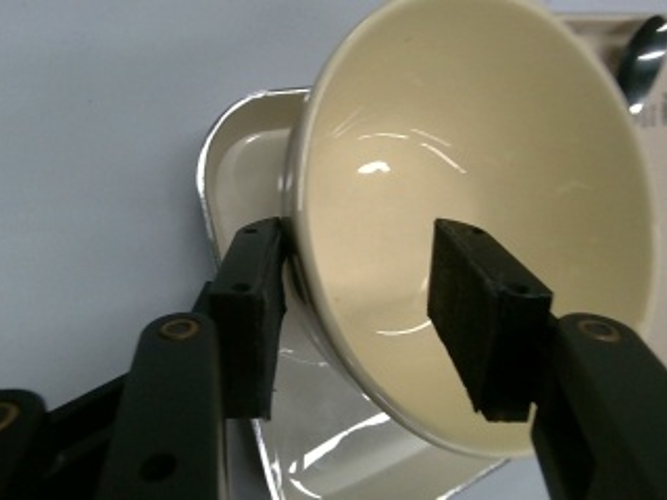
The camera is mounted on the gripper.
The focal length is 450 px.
The distance from the camera to the point at (540, 53) is 0.137 meters.
Looking at the cream bowl at pixel (476, 209) and the small white square plate at pixel (236, 165), what sits nearer the lens is the small white square plate.
The Euclidean distance from the cream bowl at pixel (476, 209) to the small white square plate at pixel (236, 165) measures 0.094 meters.
Looking at the point at (447, 61) and the point at (255, 326), the one further back is the point at (447, 61).
The point at (238, 182) appears at a camera distance of 0.154 meters.
The photo places the point at (501, 311) at a depth of 0.076 meters.
The depth of the point at (447, 55) is 0.138 meters.
